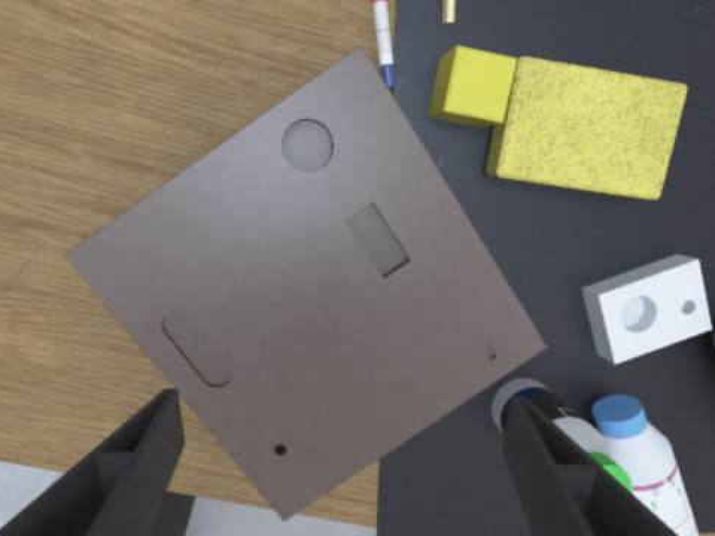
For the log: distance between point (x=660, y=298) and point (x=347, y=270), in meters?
0.21
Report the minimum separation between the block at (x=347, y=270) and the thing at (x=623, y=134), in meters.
0.03
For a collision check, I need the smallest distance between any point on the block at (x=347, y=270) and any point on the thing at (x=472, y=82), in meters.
0.02
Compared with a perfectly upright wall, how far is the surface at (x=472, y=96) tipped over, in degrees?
90
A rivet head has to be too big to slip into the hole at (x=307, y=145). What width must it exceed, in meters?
0.03
